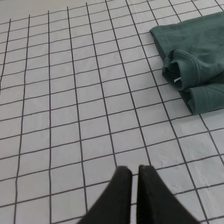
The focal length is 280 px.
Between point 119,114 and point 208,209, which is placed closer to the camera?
point 208,209

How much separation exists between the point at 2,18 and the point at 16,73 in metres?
0.23

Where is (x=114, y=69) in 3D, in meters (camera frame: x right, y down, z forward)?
(0.004, -0.079, 0.526)

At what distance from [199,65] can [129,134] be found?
0.15 meters

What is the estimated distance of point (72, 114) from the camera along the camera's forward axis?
1.542 ft

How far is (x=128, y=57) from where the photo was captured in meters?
0.54

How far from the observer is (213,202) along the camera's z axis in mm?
335

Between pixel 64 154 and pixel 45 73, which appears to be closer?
pixel 64 154

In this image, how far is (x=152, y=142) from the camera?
406 mm

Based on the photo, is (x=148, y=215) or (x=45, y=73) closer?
(x=148, y=215)

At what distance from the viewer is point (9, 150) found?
1.460ft

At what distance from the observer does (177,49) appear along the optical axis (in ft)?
1.56

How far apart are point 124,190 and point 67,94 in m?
0.42

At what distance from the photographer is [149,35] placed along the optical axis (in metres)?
0.58

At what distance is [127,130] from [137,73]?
0.424ft

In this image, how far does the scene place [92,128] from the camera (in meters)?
0.44

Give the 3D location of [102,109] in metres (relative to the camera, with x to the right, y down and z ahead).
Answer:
(-0.016, -0.004, 0.467)

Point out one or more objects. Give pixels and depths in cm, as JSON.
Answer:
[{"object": "little white label", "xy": [178, 79], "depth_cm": 43.5}]
